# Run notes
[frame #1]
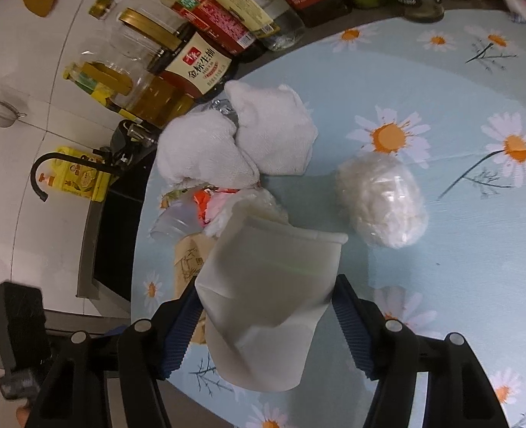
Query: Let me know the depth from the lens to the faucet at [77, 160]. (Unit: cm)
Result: 52.7
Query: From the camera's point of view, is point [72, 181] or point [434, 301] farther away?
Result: point [72, 181]
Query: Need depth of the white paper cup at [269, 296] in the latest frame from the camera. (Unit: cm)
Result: 8.7
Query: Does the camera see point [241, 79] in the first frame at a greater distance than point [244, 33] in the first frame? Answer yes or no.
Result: Yes
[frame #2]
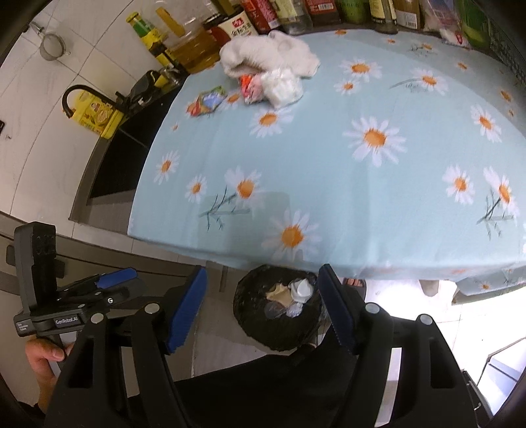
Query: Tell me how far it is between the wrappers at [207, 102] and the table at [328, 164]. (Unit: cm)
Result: 22.9
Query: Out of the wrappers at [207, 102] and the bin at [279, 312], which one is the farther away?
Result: bin
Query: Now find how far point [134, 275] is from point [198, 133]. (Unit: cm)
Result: 23.4
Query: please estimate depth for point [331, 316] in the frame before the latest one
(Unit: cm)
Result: 14.5
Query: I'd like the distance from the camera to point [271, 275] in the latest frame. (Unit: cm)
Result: 58.3
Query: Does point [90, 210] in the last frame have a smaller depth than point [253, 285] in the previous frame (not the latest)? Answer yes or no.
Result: No
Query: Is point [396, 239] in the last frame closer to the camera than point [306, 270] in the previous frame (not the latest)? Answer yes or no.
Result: No
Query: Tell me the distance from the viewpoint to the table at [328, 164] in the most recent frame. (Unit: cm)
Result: 18.6
